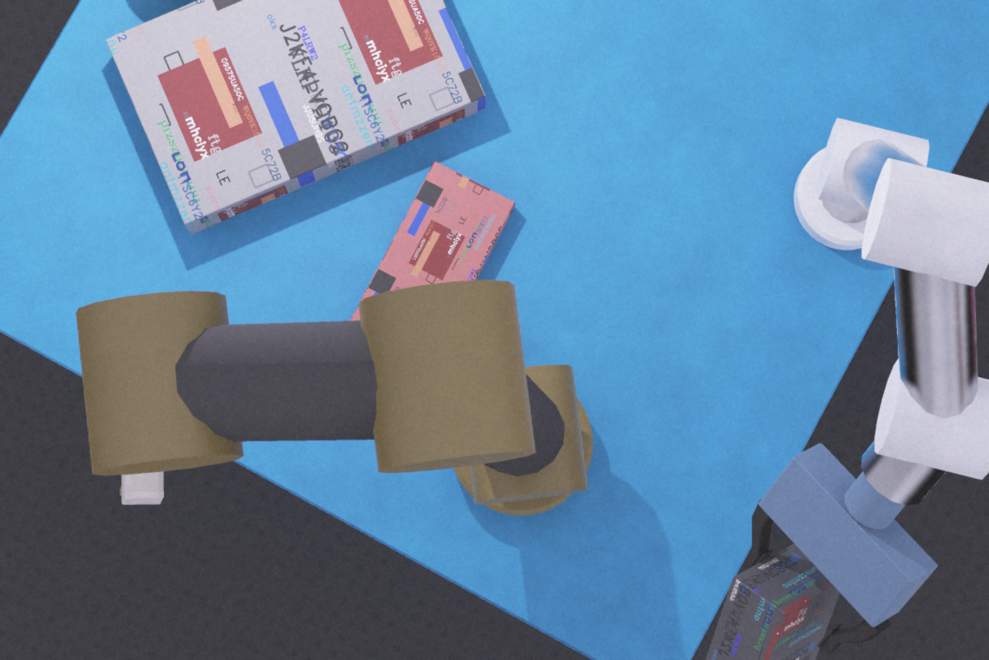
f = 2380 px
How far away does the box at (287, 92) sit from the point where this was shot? Approx. 224 centimeters.
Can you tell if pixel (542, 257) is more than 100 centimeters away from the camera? Yes.
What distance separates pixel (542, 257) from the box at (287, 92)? Approx. 29 centimeters.
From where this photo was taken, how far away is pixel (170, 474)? Approx. 294 centimeters.
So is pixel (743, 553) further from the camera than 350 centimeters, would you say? No.
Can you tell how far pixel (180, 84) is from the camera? Approx. 223 centimeters.
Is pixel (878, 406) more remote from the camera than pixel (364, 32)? Yes.
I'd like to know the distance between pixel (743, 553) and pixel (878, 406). Approx. 76 centimeters.
